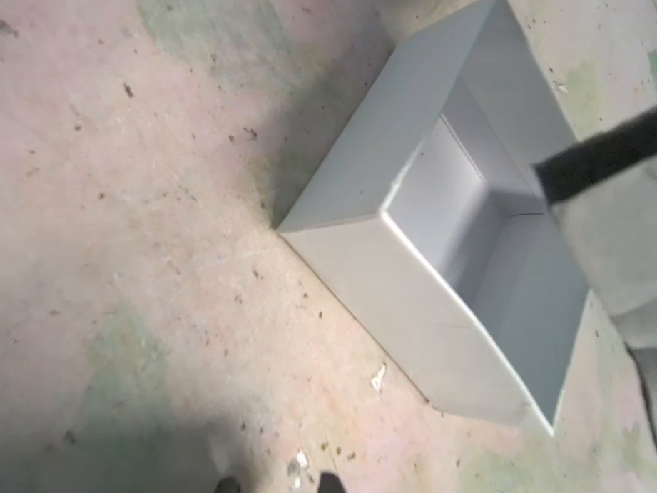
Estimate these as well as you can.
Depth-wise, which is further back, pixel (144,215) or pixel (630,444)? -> pixel (630,444)
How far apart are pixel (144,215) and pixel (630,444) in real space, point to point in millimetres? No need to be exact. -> 230
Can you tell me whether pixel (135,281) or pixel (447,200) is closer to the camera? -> pixel (135,281)
